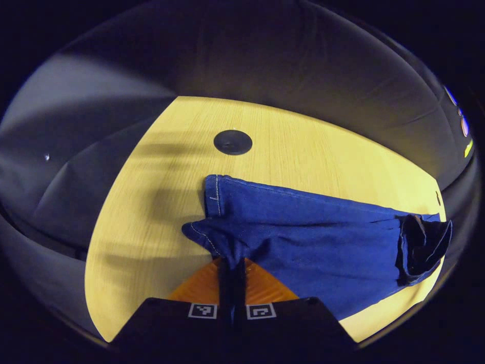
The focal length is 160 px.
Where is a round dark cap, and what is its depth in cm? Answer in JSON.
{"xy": [233, 142], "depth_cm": 23.3}
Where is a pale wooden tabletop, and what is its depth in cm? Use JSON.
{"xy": [316, 154], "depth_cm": 23.4}
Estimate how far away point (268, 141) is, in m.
0.239
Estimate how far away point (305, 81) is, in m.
0.177
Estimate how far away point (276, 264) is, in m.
0.137
